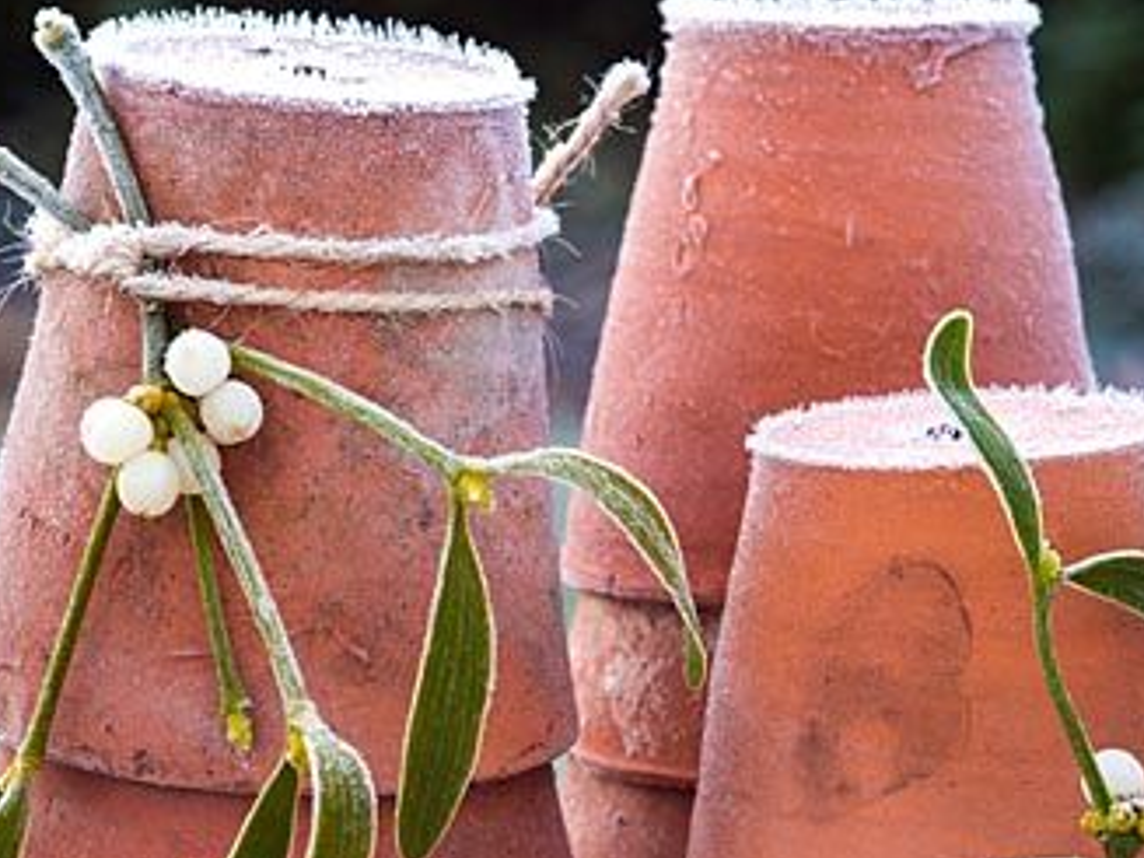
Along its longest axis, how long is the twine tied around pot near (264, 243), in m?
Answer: 0.089 meters end to end.
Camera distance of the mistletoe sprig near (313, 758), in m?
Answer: About 0.744 meters from the camera.
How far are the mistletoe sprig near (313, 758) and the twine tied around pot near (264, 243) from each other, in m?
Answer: Around 0.083 meters, point to point.
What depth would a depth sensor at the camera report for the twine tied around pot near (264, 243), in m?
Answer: Approximately 0.785 meters.
